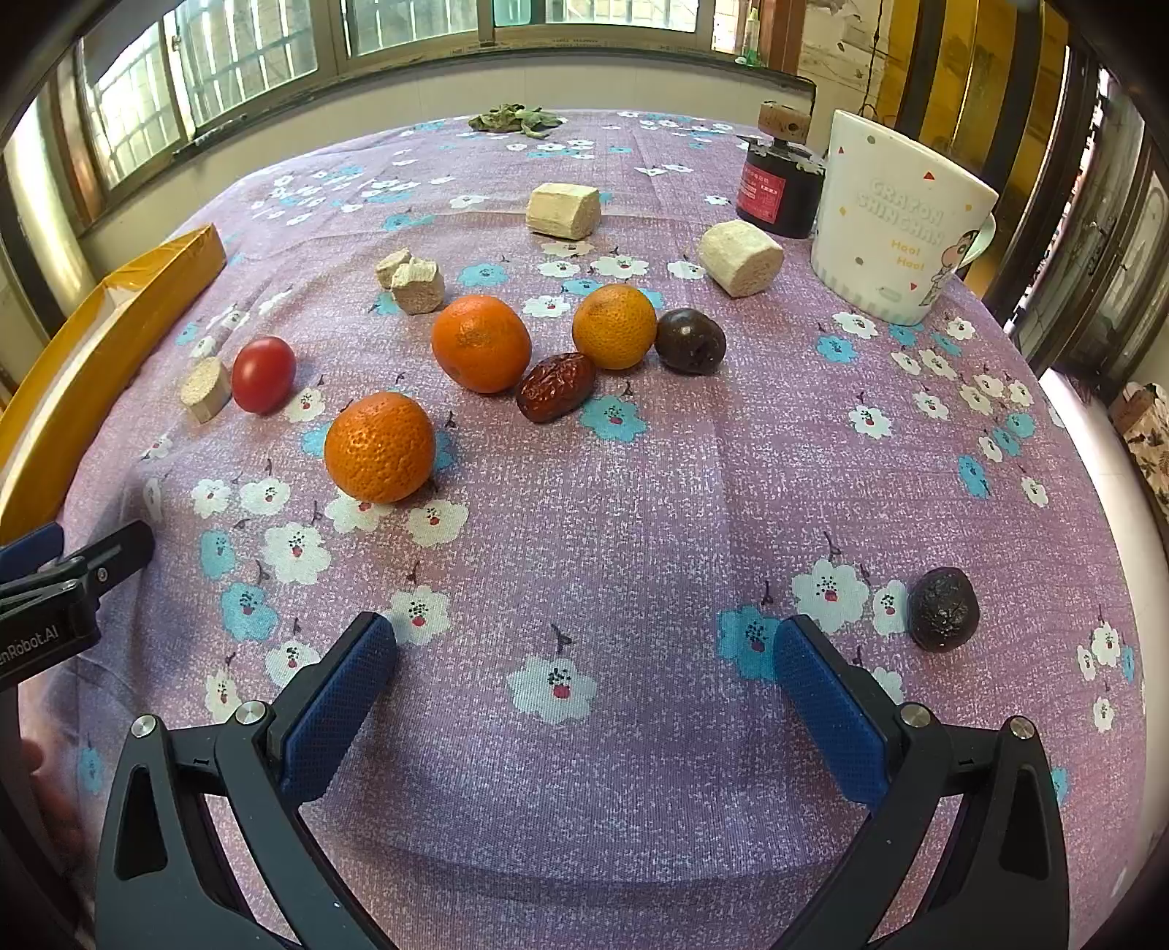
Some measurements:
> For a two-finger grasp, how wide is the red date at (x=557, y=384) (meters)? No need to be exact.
0.02 m
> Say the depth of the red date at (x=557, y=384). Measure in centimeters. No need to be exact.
14 cm
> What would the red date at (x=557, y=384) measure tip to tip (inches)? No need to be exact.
1 in
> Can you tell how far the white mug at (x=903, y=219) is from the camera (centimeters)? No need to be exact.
14 cm
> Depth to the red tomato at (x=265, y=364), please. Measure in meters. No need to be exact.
0.14 m
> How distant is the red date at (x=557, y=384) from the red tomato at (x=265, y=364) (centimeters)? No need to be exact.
12 cm
